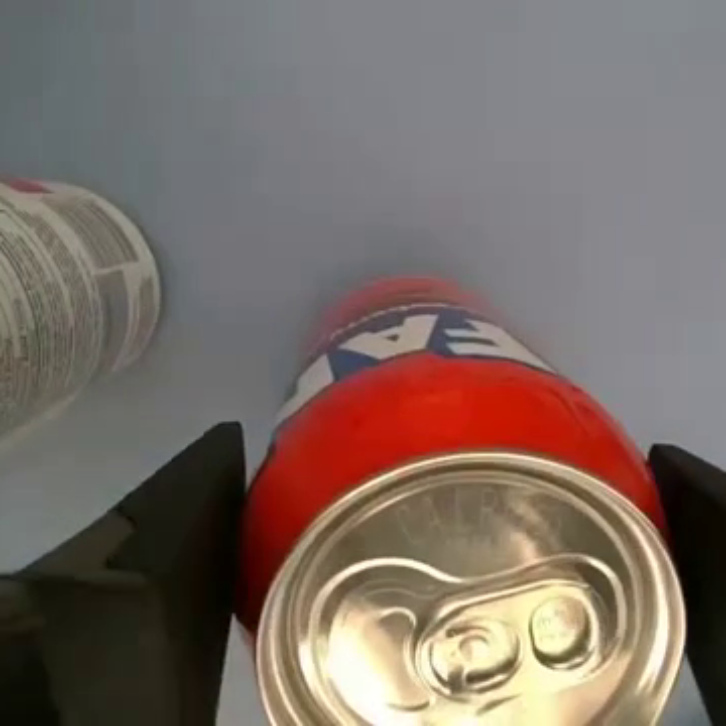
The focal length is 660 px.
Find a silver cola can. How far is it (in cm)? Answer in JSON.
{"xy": [474, 606], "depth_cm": 8.1}
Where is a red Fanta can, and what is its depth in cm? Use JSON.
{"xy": [452, 547], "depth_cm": 8.0}
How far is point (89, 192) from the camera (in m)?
0.151
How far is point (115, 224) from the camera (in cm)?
14.9
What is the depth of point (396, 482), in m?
0.077
